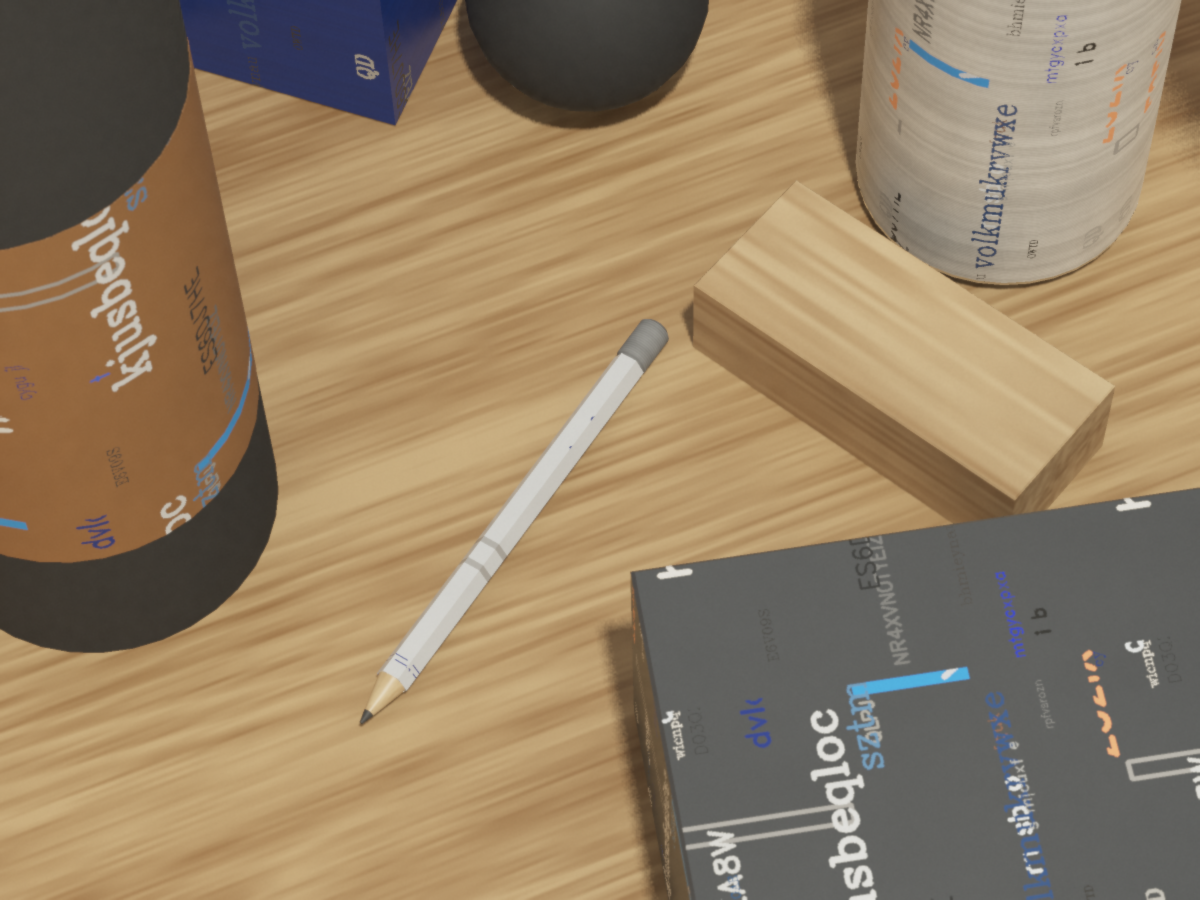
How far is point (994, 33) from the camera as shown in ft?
2.148

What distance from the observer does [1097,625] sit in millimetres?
619

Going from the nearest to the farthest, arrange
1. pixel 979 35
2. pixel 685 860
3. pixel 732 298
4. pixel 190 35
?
pixel 685 860, pixel 979 35, pixel 732 298, pixel 190 35

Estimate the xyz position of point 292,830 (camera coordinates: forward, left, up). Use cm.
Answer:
(66.8, 6.4, -7.9)

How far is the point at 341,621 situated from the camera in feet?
2.275

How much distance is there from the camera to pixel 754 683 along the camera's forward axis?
24.18 inches

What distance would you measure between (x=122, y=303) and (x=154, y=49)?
57 millimetres

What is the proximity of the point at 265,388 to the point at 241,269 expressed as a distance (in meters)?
0.033

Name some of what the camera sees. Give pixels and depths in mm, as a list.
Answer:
- block [898,363]: 694 mm

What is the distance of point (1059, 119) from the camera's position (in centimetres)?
67.7

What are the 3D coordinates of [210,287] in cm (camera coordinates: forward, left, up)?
(61.8, 7.5, 3.1)

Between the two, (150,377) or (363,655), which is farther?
(363,655)

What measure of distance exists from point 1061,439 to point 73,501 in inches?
8.16

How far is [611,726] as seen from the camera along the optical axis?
679 mm

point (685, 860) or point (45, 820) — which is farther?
point (45, 820)

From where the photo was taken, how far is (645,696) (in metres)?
0.637

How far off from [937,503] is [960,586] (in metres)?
0.078

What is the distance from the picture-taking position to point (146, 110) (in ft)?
1.837
